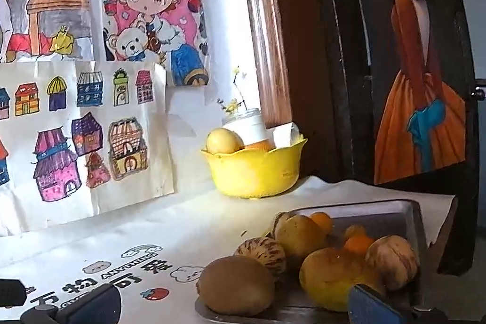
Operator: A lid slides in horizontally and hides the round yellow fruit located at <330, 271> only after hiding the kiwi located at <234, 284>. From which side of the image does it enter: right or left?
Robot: left
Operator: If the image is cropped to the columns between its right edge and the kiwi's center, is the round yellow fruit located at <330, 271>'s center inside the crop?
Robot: yes
